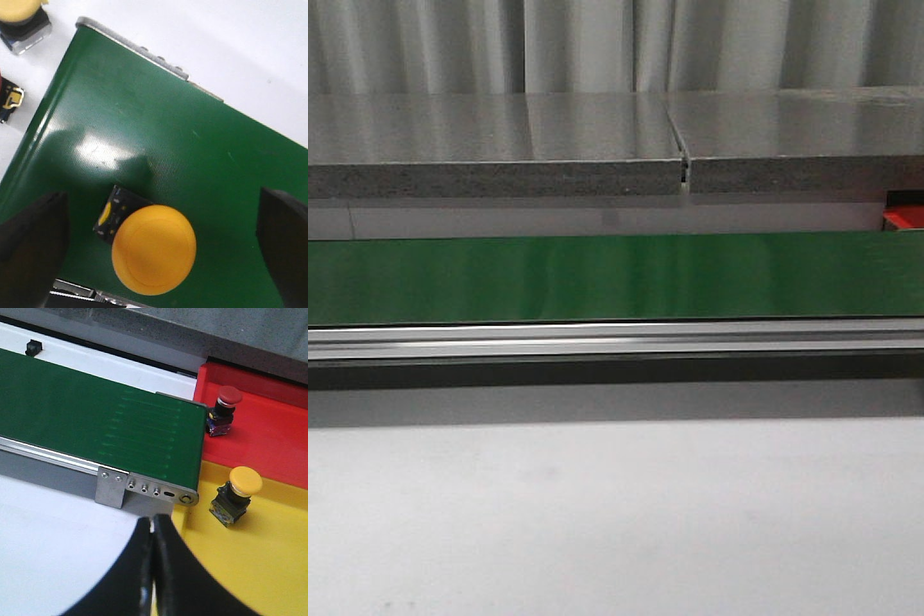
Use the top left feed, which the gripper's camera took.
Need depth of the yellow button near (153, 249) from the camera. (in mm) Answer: Roughly 148 millimetres from the viewpoint.
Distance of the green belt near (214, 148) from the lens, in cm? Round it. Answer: Roughly 22 centimetres from the viewpoint.
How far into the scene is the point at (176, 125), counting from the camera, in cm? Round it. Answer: Approximately 22 centimetres.
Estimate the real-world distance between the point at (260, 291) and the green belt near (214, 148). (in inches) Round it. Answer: I'd say 4 inches.
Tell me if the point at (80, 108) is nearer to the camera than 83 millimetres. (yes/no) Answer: No
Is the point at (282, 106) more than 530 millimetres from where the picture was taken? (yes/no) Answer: No
